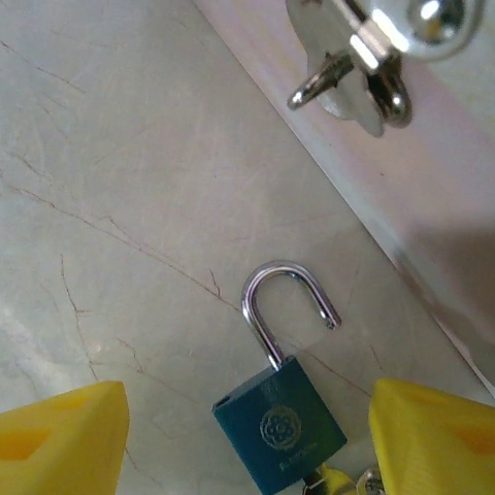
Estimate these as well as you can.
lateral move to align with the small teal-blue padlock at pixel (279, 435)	right 0.8 cm
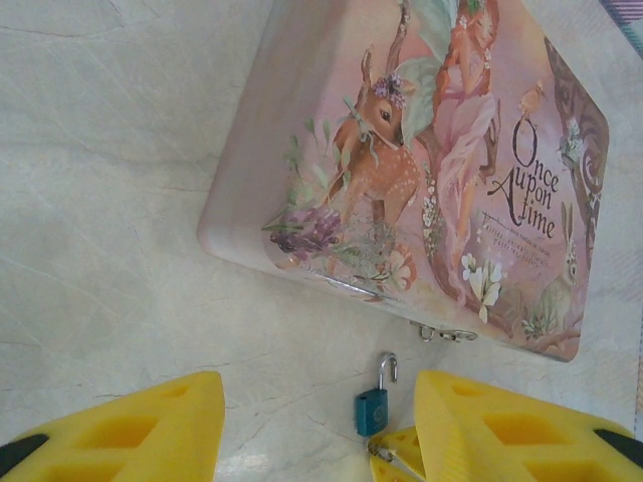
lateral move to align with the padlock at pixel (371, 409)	right 3.5 cm
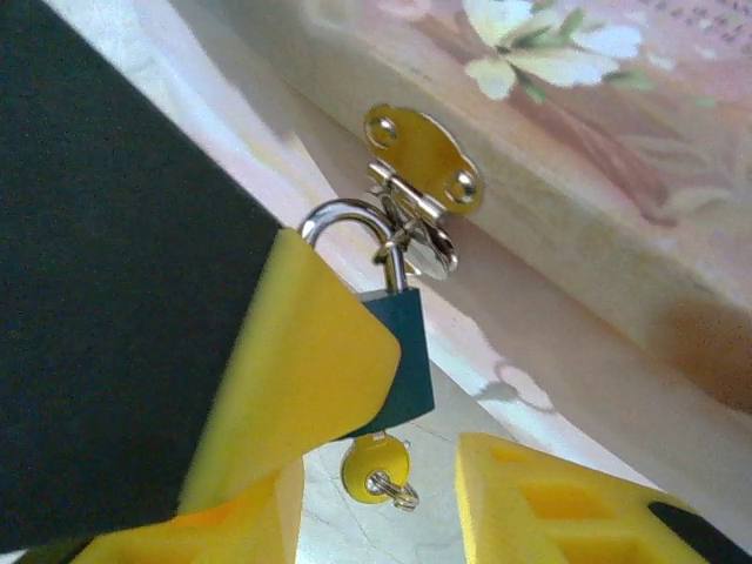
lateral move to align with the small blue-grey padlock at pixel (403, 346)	right 0.5 cm
